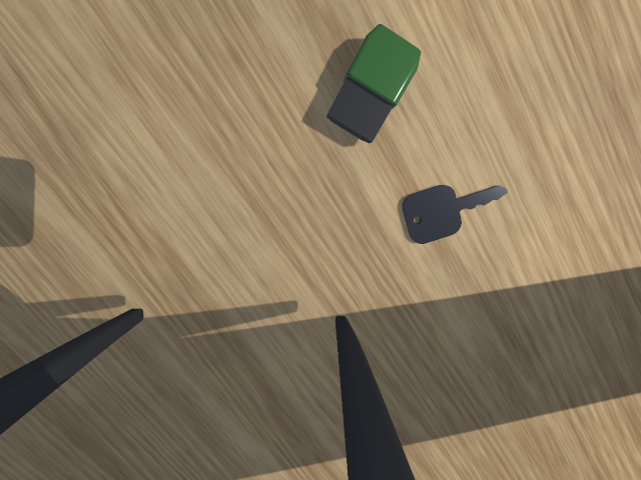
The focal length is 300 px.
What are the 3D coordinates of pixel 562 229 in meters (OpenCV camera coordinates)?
(0.123, -0.005, 0.151)

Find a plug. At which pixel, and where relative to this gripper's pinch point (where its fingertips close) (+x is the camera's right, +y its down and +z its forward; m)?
[375, 83], offset (0.059, -0.099, -0.015)

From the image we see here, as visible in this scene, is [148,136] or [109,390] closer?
[148,136]

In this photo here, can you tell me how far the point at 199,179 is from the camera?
143mm

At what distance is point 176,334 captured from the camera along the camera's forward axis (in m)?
0.163

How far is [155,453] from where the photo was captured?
18.3 centimetres

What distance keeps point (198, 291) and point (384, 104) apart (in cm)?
12.9

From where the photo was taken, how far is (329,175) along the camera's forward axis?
143mm

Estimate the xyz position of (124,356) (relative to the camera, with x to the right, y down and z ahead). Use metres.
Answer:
(-0.110, 0.066, 0.166)

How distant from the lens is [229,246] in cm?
15.2

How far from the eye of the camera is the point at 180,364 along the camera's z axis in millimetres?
168

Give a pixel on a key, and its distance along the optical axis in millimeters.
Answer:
[442, 211], 145 millimeters

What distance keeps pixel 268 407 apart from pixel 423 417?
0.093m

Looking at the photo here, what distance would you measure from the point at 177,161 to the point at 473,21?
147 mm

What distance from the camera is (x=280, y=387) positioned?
0.564 feet

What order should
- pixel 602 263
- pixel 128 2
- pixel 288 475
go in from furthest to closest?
pixel 288 475
pixel 602 263
pixel 128 2

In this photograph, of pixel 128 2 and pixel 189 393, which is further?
pixel 189 393

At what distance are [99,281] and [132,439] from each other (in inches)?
4.05

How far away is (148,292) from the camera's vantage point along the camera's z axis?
0.157m
